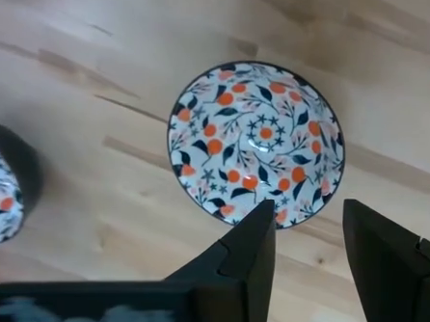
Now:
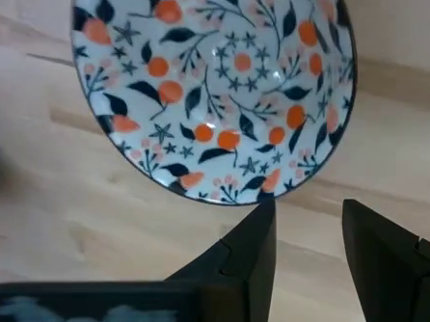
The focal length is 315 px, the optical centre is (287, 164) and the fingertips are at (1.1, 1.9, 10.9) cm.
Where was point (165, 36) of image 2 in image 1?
[218, 112]
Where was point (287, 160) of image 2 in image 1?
[292, 204]
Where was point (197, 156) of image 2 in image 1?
[229, 193]
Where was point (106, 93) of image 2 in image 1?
[180, 151]
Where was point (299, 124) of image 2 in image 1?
[300, 180]
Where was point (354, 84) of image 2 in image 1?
[341, 172]
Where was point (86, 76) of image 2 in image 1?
[171, 141]
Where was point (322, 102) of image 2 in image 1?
[319, 173]
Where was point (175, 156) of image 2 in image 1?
[216, 192]
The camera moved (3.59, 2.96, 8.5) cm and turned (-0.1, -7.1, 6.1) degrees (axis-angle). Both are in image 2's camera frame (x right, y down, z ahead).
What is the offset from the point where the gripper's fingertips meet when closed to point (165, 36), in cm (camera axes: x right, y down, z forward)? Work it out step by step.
In image 1: (218, 112)
Lens distortion: small
Without the rotation = (218, 112) rotated by (0.1, 7.1, -6.1) degrees = (253, 118)
Parallax in x = 253 - 165 = 88 px
Pixels from centre = 253 - 287 = -34 px
Depth = (focal length * move right - pixels from centre * move ahead) / parallax = (315 * 3.59 - (-34) * 8.5) / 88 = (1130.85 - (-289)) / 88 = 1419.85 / 88 = 16.1 cm
Right of the camera = (x - centre x) * depth / focal length = (165 - 287) * 16.1 / 315 = -6.2 cm
Down from the camera = (y - centre y) * depth / focal length = (36 - 164) * 16.1 / 315 = -6.5 cm
Offset = (right, down, depth) - fingertips = (-6.2, -6.5, 16.1) - (1.1, 1.9, 10.9) = (-7.3, -8.4, 5.2) cm
Between the fingers? no
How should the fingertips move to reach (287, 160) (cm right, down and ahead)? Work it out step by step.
In image 1: (292, 204)
Lens distortion: small
Without the rotation = (292, 204) rotated by (0.1, 7.1, -6.1) degrees = (336, 201)
Parallax in x = 336 - 287 = 49 px
Pixels from centre = 336 - 287 = 49 px
Depth = (focal length * move right - pixels from centre * move ahead) / parallax = (315 * 3.59 - 49 * 8.5) / 49 = (1130.85 - 416.5) / 49 = 714.35 / 49 = 14.6 cm
Right of the camera = (x - centre x) * depth / focal length = (287 - 287) * 14.6 / 315 = 0.0 cm
Down from the camera = (y - centre y) * depth / focal length = (160 - 164) * 14.6 / 315 = -0.2 cm
Offset = (right, down, depth) - fingertips = (0.0, -0.2, 14.6) - (1.1, 1.9, 10.9) = (-1.1, -2.1, 3.7) cm
Between the fingers? no
